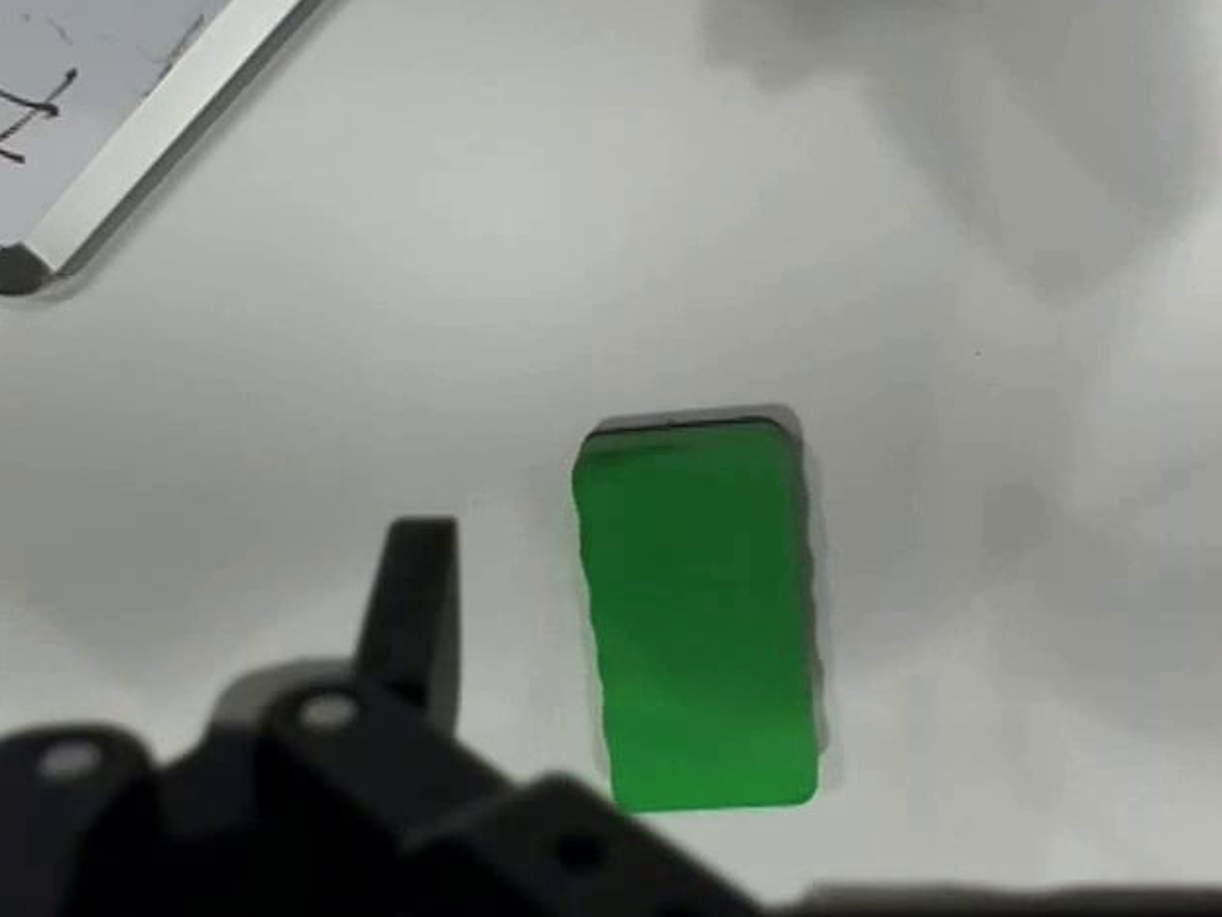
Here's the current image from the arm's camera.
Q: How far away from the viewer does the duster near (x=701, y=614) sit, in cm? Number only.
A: 37.1
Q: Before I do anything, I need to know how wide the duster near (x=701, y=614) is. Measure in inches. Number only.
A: 2.3
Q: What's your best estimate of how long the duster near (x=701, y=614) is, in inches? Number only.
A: 4.2
